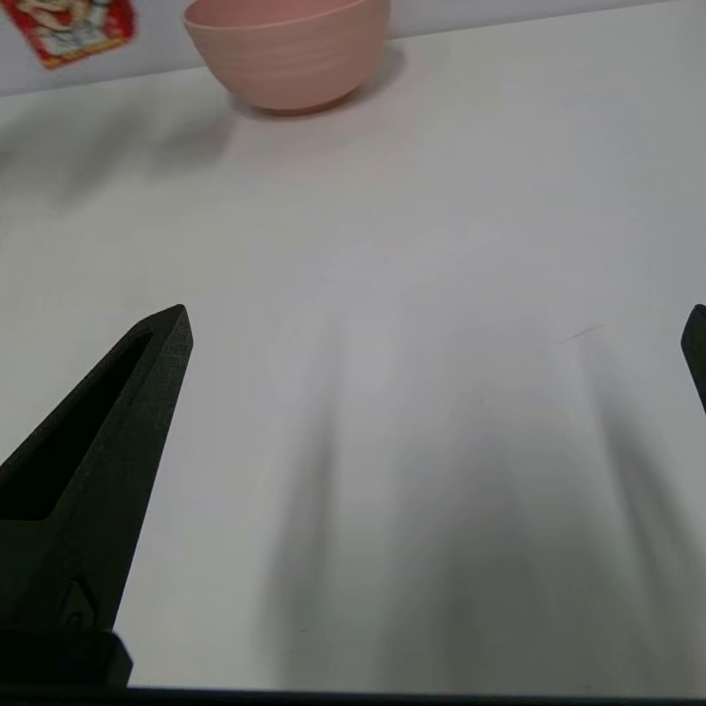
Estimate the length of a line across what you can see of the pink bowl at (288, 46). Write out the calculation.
True size ≈ 12.2 cm
Opposite edges: (200, 52), (382, 52)
Size in pixels = 382 - 200 = 182 px
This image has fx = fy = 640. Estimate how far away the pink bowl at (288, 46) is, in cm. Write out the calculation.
Distance from the camera = focal length · true size / size in pixels = 640 · 12.2 / 182 = 42.9 cm
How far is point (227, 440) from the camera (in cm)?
24.5
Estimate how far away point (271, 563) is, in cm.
20.6
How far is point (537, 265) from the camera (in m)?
0.30
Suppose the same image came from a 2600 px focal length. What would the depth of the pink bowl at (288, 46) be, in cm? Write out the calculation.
Distance from the camera = focal length · true size / size in pixels = 2600 · 12.2 / 182 = 174.3 cm
